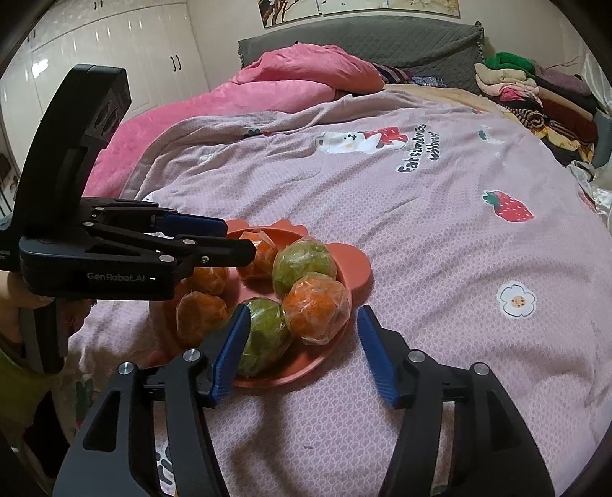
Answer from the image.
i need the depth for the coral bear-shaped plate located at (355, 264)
The depth is 163 millimetres.

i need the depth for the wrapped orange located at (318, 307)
The depth is 119 millimetres.

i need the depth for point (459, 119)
The depth is 430 millimetres.

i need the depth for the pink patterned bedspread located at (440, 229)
The depth is 180 millimetres.

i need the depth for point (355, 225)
The depth is 208 millimetres.

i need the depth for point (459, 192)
The depth is 216 millimetres.

